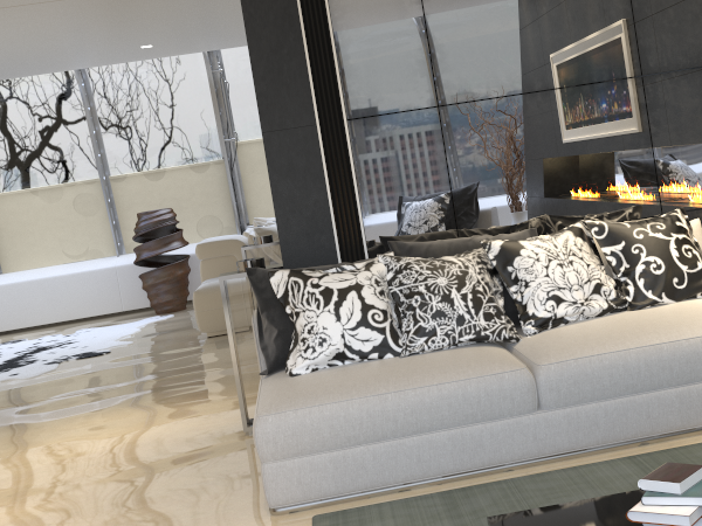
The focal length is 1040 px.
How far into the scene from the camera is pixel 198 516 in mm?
4420

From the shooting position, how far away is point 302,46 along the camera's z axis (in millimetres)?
5449

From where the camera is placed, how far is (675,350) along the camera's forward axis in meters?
4.26

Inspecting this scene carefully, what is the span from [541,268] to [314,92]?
1556mm

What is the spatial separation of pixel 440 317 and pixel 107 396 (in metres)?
3.66

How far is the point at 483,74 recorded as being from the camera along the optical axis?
5.51 metres

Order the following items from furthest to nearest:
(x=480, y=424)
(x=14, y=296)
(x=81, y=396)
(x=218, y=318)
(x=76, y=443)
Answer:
1. (x=14, y=296)
2. (x=218, y=318)
3. (x=81, y=396)
4. (x=76, y=443)
5. (x=480, y=424)

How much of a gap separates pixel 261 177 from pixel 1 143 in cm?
317

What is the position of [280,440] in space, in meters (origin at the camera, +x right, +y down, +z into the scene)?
(-0.28, 0.70, 4.19)

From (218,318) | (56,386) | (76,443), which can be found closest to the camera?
(76,443)

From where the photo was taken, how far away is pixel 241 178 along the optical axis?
13.3m

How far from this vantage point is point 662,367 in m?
4.26

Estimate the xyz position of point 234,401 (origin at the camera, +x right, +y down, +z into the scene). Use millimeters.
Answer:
(-728, 868, 6654)

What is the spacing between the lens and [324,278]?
15.9 ft

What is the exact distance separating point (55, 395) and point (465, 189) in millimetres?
3987

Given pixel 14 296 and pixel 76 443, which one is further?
pixel 14 296

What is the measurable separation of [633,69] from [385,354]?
7.21 feet

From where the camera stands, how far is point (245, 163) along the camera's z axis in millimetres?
13238

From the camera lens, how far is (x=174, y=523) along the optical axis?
4382mm

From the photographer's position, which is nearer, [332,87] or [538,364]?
[538,364]

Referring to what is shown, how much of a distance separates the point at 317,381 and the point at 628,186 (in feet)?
7.27

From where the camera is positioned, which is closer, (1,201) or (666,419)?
(666,419)

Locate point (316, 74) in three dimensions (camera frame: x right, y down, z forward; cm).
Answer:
(-18, -100, 547)
